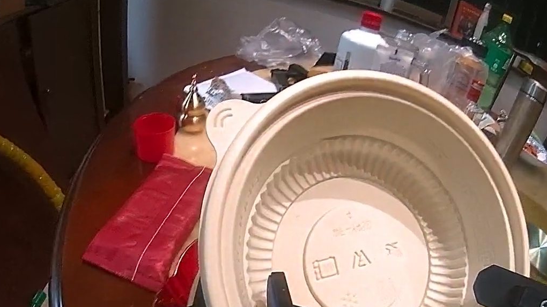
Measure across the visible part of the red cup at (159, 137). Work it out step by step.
Real span ~ 5.1 cm
Edges: (134, 141), (174, 135)
Span in pixels = sqrt((174 - 134)**2 + (141 - 135)**2) = 40 px
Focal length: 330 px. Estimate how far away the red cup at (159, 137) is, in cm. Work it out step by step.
Distance = focal length * real span / span in pixels = 330 * 5.1 / 40 = 42.1 cm
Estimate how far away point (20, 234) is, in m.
0.883
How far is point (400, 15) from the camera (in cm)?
126.8
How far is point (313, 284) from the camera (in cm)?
13.7
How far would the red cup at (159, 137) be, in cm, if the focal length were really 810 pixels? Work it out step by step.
Distance = focal length * real span / span in pixels = 810 * 5.1 / 40 = 103.3 cm
